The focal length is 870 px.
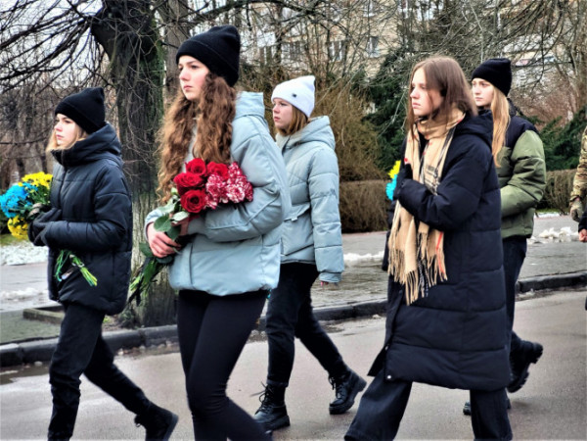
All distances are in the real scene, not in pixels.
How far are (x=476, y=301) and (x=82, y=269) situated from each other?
1973 millimetres

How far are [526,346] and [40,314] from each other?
593cm

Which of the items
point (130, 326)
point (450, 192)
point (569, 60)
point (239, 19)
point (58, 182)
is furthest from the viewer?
point (569, 60)

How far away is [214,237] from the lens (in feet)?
11.4

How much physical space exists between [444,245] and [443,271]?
0.11 m

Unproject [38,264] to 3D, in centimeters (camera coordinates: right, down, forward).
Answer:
(-497, 85, 1691)

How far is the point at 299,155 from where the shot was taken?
202 inches

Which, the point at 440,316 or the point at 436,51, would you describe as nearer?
the point at 440,316

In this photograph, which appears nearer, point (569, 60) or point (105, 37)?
point (105, 37)

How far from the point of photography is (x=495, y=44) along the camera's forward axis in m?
10.6

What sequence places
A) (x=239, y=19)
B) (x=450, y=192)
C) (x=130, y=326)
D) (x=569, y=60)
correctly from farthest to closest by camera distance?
1. (x=569, y=60)
2. (x=239, y=19)
3. (x=130, y=326)
4. (x=450, y=192)

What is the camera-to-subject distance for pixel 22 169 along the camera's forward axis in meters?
32.1

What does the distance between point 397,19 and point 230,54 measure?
8.41 meters

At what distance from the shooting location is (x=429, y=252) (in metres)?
3.58

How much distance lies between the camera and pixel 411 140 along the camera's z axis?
379 centimetres

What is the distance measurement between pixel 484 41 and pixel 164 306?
4.93 meters

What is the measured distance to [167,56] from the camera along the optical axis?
8.75 m

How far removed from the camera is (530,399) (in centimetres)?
552

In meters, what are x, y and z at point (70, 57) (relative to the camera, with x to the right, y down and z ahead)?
(-2.30, -1.69, 8.97)

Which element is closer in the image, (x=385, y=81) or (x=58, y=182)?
(x=58, y=182)

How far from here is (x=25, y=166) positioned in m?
33.8

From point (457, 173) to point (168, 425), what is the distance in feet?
6.96

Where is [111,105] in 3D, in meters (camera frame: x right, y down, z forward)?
(-1.90, -1.20, 9.03)
